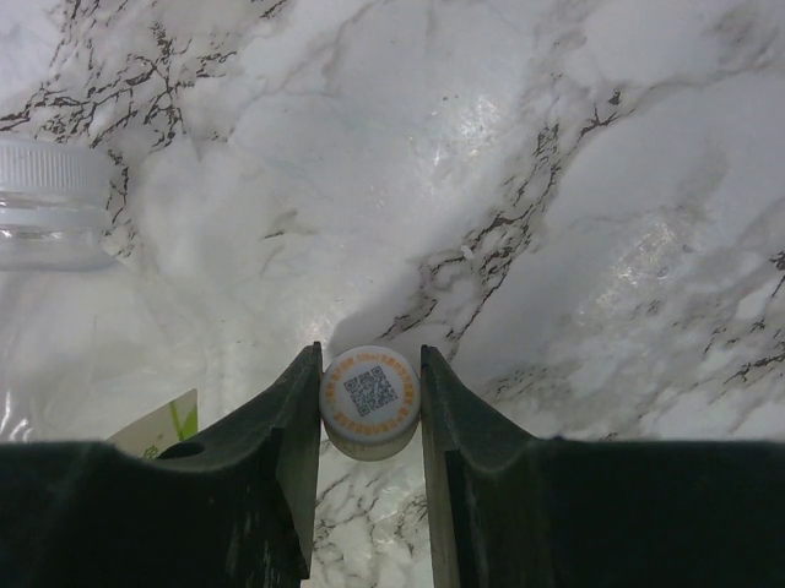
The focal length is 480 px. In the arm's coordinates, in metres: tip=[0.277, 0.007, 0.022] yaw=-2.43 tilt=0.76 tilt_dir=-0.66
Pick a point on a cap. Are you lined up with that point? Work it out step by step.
Cap: at (369, 392)
Spot straight below the gripper: (377, 360)
Error right in the picture ≈ 0.002 m
Error up in the picture ≈ -0.005 m
Picture right, in the arm's axes = (cos(yaw), sin(yaw)) = (cos(-2.43), sin(-2.43)) = (-0.757, -0.653)
Picture up, in the arm's axes = (-sin(yaw), cos(yaw)) = (0.653, -0.757)
Move = error right · picture right + error up · picture up = 0.002 · (-0.757, -0.653) + (-0.005) · (0.653, -0.757) = (-0.005, 0.002) m
Target = tip + move = (0.277, 0.007) + (-0.005, 0.002) = (0.272, 0.009) m
Length of the move = √((-0.005)² + 0.002²) = 0.005 m
Lined up (within 0.02 m)? 0.005 < 0.02, so yes
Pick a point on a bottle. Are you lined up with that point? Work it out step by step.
Bottle: at (102, 343)
Spot straight below the gripper: (377, 360)
Error right in the picture ≈ -0.104 m
Error up in the picture ≈ 0.002 m
Picture right, in the arm's axes = (cos(yaw), sin(yaw)) = (cos(-2.43), sin(-2.43)) = (-0.757, -0.653)
Picture up, in the arm's axes = (-sin(yaw), cos(yaw)) = (0.653, -0.757)
Move = error right · picture right + error up · picture up = -0.104 · (-0.757, -0.653) + 0.002 · (0.653, -0.757) = (0.080, 0.066) m
Target = tip + move = (0.277, 0.007) + (0.080, 0.066) = (0.357, 0.073) m
Length of the move = √(0.080² + 0.066²) = 0.104 m
Lined up (within 0.02 m)? 0.104 ≥ 0.02, so no
